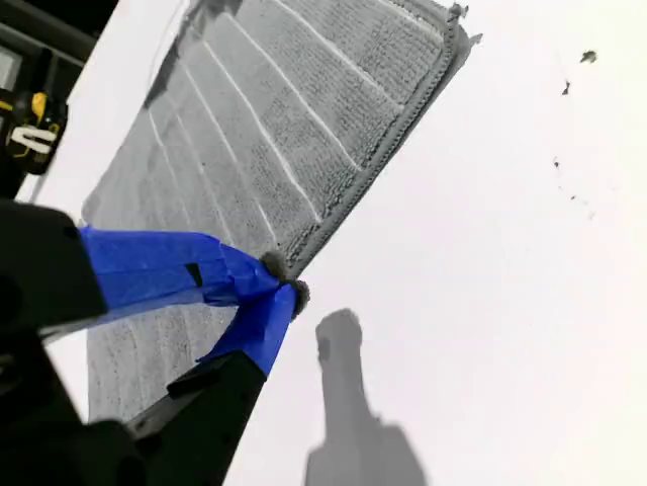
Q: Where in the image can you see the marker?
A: Marker not visible
Q: Where in the image do you see the towel, and how far from the camera (in cm)?
A: (x=254, y=132), 22.4 cm
